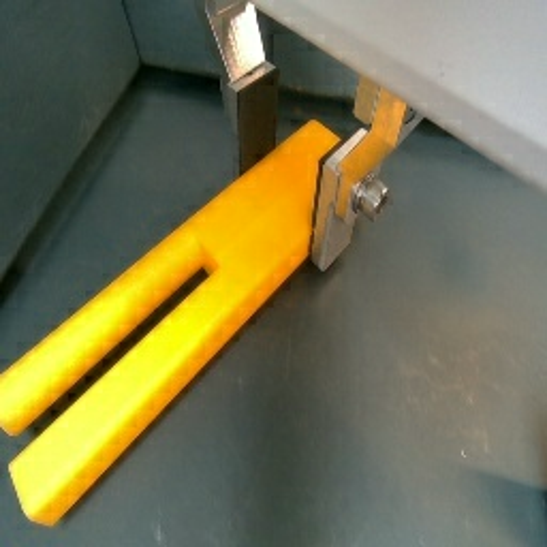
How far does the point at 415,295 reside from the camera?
142 millimetres

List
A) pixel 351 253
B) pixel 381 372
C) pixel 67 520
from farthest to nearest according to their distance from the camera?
pixel 351 253 > pixel 381 372 > pixel 67 520

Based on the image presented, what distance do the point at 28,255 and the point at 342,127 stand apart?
0.167m

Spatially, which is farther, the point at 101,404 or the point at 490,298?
the point at 490,298

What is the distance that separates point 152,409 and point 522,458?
4.98 inches

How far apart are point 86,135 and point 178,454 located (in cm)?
13.0

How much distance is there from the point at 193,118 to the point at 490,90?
0.167 metres

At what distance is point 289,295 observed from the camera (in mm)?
141

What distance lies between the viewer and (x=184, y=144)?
185 millimetres

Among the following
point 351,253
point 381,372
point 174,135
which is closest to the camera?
point 381,372

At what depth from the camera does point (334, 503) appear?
10.6 cm

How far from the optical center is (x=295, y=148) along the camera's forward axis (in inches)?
6.33

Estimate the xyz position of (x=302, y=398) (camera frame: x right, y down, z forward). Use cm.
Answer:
(1.3, 3.3, 12.1)

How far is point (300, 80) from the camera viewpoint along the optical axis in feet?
0.624

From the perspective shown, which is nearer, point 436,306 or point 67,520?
point 67,520

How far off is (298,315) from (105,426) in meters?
0.075

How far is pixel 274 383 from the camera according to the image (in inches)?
4.86

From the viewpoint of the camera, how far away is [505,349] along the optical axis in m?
0.131

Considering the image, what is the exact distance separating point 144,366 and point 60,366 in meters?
0.030

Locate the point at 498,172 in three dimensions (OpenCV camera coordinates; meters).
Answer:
(0.125, -0.042, 0.179)

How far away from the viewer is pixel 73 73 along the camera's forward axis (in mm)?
169

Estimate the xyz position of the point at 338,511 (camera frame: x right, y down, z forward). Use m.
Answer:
(0.023, 0.056, 0.105)

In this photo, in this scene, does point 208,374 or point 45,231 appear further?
point 45,231
